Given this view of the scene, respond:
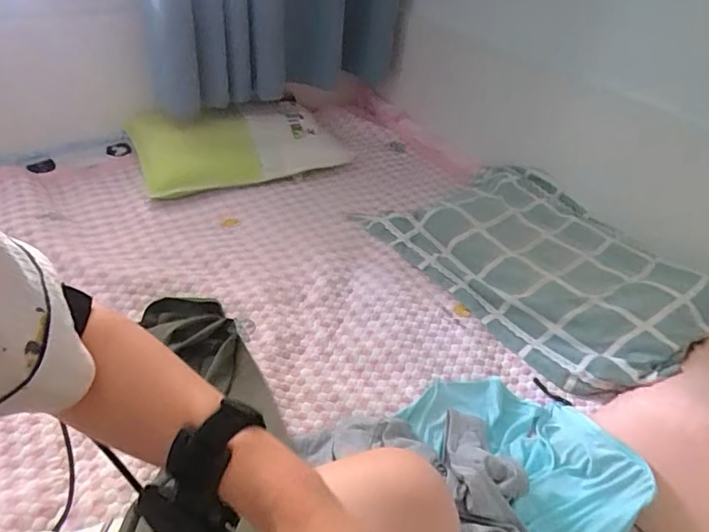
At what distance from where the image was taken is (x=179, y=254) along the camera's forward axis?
83.7 centimetres

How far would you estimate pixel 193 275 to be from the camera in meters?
0.80

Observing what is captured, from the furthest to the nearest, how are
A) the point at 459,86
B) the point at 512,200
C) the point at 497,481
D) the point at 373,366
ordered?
the point at 459,86 > the point at 512,200 > the point at 373,366 > the point at 497,481

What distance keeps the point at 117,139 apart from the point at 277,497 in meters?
1.02

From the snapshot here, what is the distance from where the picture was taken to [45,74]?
1050mm

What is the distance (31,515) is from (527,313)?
2.204 feet

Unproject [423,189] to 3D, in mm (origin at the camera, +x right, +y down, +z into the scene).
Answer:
(145, -161, 1074)

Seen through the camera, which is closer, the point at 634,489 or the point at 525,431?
the point at 634,489

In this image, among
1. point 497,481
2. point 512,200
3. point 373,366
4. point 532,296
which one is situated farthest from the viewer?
point 512,200

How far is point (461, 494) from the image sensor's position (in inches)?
20.54

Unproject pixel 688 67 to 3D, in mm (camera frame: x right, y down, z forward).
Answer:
(597, -356, 912)

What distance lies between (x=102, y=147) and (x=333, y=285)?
2.120 ft

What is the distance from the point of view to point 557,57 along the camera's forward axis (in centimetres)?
92.5

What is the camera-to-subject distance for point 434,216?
91.3 centimetres

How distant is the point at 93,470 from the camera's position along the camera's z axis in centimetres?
55.6

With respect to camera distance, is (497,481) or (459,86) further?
(459,86)

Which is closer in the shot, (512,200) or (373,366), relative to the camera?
(373,366)

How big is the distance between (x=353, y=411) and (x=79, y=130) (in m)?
0.88

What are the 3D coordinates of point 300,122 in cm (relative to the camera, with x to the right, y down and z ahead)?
(-11.7, -30.7, 109.2)

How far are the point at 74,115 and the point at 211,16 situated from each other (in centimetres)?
37.8

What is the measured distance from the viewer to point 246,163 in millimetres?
1009

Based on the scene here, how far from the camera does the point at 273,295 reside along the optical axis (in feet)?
2.55

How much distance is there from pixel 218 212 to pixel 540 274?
1.927ft
